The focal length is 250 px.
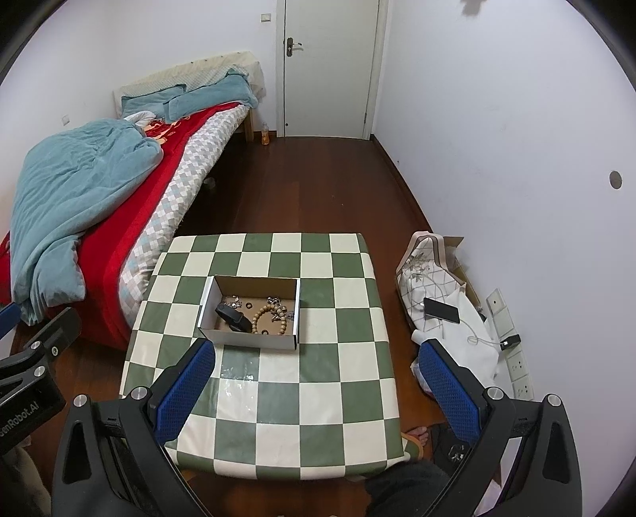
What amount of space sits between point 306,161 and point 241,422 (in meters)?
1.857

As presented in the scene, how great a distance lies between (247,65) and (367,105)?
3.799 feet

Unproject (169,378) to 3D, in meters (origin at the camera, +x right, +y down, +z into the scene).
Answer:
(-0.056, 0.041, 0.075)

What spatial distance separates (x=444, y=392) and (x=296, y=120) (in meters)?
2.443

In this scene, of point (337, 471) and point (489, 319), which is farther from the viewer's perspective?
point (489, 319)

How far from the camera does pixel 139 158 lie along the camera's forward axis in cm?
70.1

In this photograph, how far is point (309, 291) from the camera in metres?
0.534

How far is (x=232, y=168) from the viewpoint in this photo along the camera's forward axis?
1.725 m

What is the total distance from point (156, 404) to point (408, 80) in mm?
1897

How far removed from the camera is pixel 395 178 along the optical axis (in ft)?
5.596

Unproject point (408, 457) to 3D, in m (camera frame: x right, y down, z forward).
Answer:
(0.170, 0.347, 0.332)

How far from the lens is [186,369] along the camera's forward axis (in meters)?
0.082

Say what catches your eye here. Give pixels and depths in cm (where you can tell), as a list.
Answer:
- green-and-white checkered table (302, 398): 39.0 cm
- bed (92, 207)
- phone (441, 310): 78.0 cm
- wooden bead bracelet (265, 314)
- shallow white cardboard box (247, 341): 42.3 cm

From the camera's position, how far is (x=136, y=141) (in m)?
0.725

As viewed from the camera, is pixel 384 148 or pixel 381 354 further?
pixel 384 148

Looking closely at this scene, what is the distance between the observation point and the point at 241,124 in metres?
1.975

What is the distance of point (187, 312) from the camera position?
1.575 feet

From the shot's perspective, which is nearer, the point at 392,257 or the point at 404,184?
the point at 392,257
